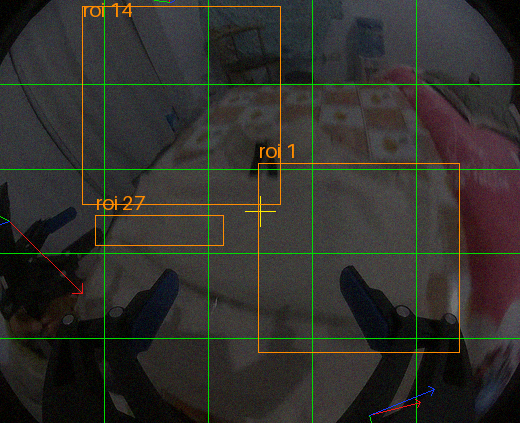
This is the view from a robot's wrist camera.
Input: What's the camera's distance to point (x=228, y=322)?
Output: Roughly 7.2 inches
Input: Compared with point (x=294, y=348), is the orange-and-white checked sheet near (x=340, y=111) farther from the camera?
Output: Yep
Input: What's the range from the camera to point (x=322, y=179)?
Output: Roughly 9.6 inches
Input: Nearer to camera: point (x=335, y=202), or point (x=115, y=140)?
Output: Point (x=335, y=202)
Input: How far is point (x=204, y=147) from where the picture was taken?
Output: Roughly 15.8 inches
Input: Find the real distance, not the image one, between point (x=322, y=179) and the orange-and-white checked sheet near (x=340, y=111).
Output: Roughly 10.0 inches
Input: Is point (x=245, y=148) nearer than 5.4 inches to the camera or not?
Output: Nope
